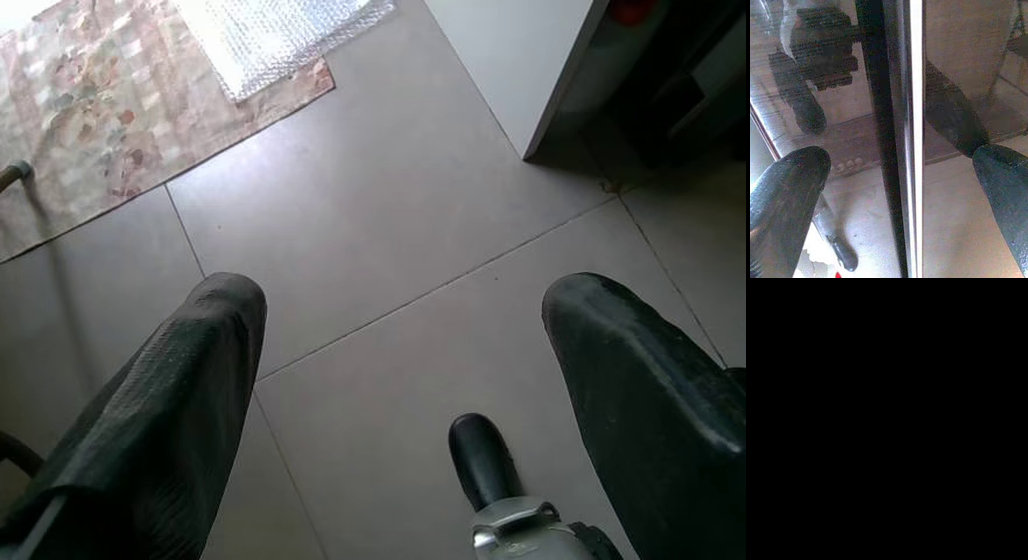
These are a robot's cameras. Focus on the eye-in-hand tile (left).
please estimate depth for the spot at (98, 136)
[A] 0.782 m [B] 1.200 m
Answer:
[A]
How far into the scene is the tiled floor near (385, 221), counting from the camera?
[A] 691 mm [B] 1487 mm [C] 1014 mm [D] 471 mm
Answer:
[A]
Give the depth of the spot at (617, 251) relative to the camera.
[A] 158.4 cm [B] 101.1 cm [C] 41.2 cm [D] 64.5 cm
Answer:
[D]
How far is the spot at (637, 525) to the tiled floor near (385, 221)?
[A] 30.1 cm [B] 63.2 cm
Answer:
[B]
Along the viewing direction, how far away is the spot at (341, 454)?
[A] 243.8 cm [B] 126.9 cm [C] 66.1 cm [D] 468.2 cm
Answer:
[C]
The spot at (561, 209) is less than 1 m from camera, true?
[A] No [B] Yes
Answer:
[B]
